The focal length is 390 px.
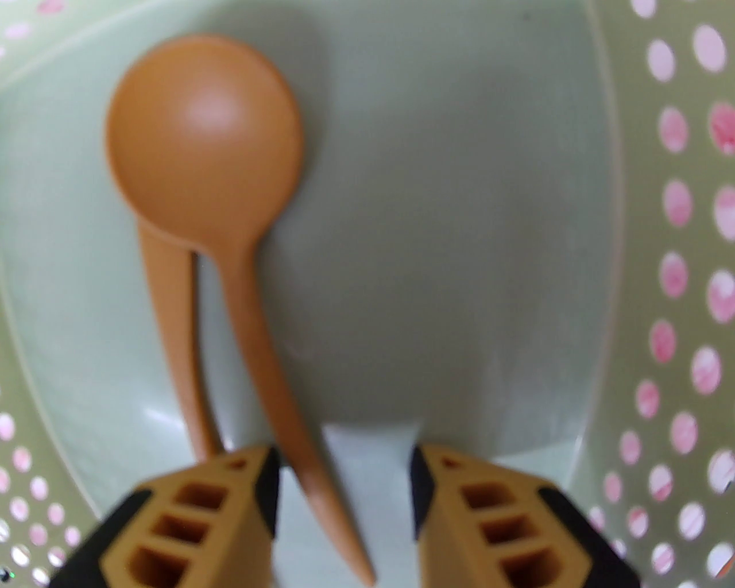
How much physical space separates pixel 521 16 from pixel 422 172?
1.82 inches

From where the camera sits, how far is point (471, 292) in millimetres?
80

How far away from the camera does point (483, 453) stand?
0.298 ft

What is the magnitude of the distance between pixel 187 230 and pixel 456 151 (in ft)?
0.187

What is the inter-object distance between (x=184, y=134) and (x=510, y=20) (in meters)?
0.073

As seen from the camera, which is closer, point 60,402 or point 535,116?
point 535,116

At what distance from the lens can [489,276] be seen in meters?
0.079

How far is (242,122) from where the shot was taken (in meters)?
0.060

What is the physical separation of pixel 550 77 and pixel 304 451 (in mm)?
107

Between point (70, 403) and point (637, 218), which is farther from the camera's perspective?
point (70, 403)

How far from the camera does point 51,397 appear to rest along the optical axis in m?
0.099

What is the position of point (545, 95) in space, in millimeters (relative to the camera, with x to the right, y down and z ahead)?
(44, -40, 67)

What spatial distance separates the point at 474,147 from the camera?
0.237ft

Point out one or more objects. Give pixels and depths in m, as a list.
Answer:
- spoon (204, 131): 0.061 m
- green basket (661, 286): 0.060 m

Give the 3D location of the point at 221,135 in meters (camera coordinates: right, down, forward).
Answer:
(-0.022, -0.025, 0.062)

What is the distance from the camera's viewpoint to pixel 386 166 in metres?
0.075

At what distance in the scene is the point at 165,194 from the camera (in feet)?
0.223

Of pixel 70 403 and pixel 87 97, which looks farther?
pixel 70 403
